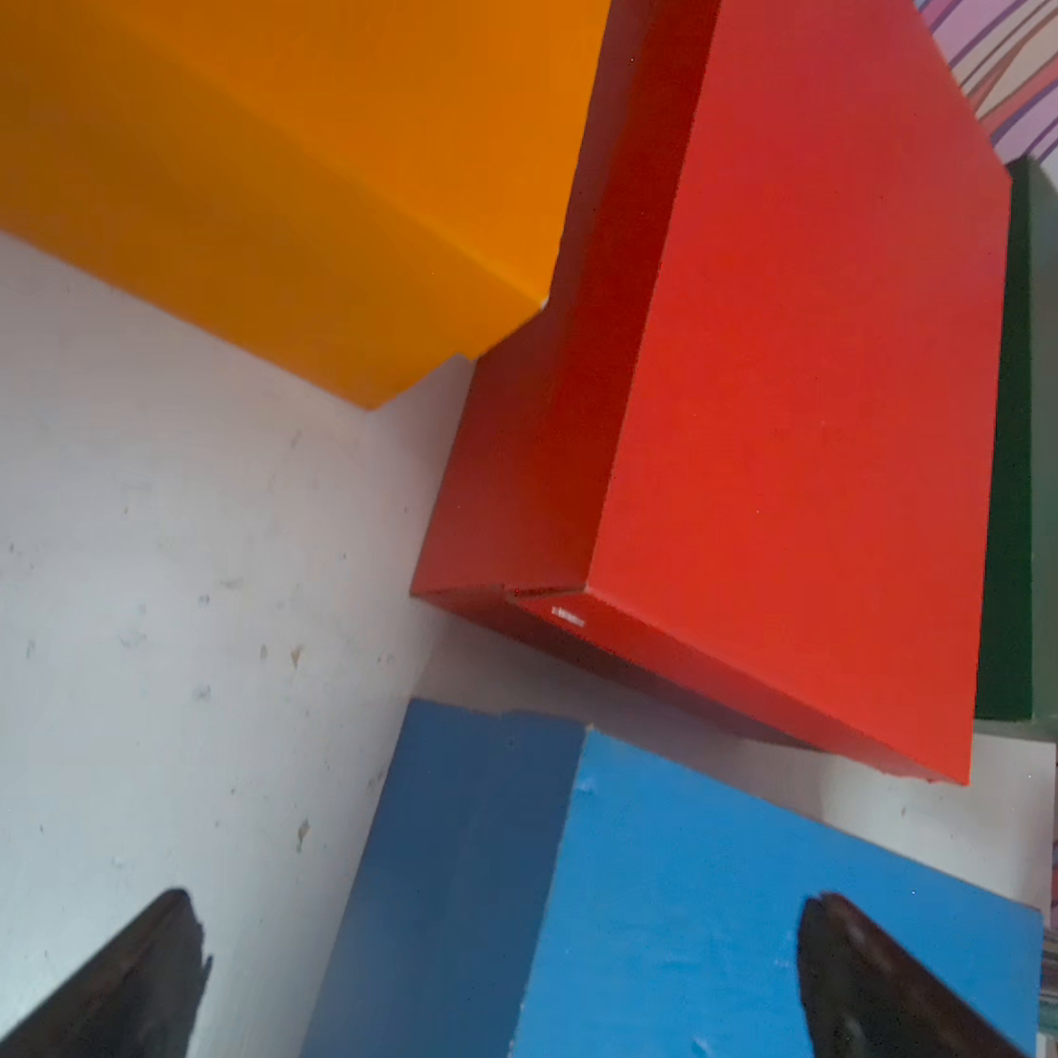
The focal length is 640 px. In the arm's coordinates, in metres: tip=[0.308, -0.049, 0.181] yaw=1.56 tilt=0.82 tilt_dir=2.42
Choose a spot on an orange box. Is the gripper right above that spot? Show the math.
Orange box: pixel (293, 165)
Spot straight below the gripper: (225, 762)
Gap right in the image ≈ -0.017 m, ignoring height (the point only appears right of the landing spot because of the viewpoint)
Gap up in the image ≈ 0.142 m
Image right, in the arm's axes = (cos(yaw), sin(yaw)) = (cos(1.56), sin(1.56)) = (0.011, 1.000)
Image up, in the arm's axes = (-sin(yaw), cos(yaw)) = (-1.000, 0.011)
Move = gap right * image right + gap up * image up = -0.017 * (0.011, 1.000) + 0.142 * (-1.000, 0.011) = (-0.142, -0.015) m
New position = tip + move = (0.308, -0.049) + (-0.142, -0.015) = (0.166, -0.064) m
Length of the move = sqrt((-0.142)^2 + (-0.015)^2) = 0.143 m
Lined up (within 0.02 m)? 0.143 >= 0.02, so no
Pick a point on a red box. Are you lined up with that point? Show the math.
Red box: pixel (709, 516)
Spot straight below the gripper: (225, 762)
Gap right in the image ≈ 0.117 m
Gap up in the image ≈ 0.078 m
Image right, in the arm's axes = (cos(yaw), sin(yaw)) = (cos(1.56), sin(1.56)) = (0.011, 1.000)
Image up, in the arm's axes = (-sin(yaw), cos(yaw)) = (-1.000, 0.011)
Move = gap right * image right + gap up * image up = 0.117 * (0.011, 1.000) + 0.078 * (-1.000, 0.011) = (-0.077, 0.118) m
New position = tip + move = (0.308, -0.049) + (-0.077, 0.118) = (0.231, 0.069) m
Length of the move = sqrt((-0.077)^2 + 0.118^2) = 0.141 m
Lined up (within 0.02 m)? 0.141 >= 0.02, so no
